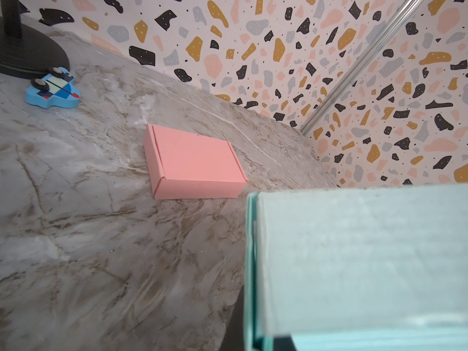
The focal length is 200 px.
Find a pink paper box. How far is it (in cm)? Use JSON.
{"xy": [194, 165], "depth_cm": 30.6}
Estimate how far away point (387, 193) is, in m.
0.066
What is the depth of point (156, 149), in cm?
27.9
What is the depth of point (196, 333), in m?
0.217
